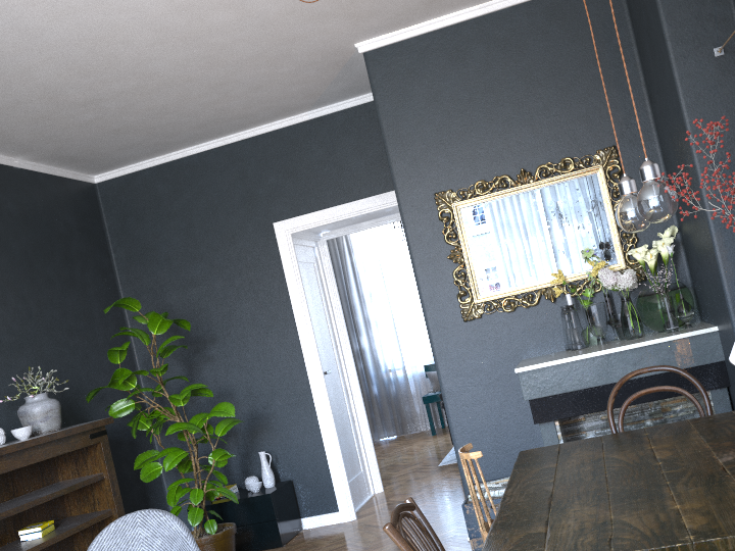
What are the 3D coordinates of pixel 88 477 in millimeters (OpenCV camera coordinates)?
(-1712, 1235, 5461)

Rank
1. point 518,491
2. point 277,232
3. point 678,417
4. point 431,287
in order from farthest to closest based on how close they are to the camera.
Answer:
point 277,232
point 431,287
point 678,417
point 518,491

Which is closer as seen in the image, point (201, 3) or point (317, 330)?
point (201, 3)

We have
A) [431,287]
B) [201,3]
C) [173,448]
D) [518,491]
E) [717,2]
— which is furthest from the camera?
[173,448]

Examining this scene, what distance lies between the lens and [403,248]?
11.2 metres

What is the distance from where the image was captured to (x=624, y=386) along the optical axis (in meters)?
4.52

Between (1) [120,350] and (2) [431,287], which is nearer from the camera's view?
(2) [431,287]

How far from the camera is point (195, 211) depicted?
6.92 meters

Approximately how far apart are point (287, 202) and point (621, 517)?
15.8 ft

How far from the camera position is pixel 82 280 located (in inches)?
259

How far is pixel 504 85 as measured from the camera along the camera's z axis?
17.3ft

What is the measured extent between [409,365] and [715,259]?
7.32 meters

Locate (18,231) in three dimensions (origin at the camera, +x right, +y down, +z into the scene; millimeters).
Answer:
(-2300, -292, 5963)

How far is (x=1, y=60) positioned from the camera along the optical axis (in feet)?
14.5

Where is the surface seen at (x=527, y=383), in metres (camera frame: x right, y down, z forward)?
(0.82, 0.55, 4.62)

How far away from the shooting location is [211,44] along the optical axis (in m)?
4.88

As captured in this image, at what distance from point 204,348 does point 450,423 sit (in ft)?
7.79

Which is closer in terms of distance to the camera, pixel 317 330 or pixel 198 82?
pixel 198 82

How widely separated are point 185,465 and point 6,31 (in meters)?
2.95

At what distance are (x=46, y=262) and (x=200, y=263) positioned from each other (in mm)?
1176

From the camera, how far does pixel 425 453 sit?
9.16m

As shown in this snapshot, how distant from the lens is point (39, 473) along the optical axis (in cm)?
543

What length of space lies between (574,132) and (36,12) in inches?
113
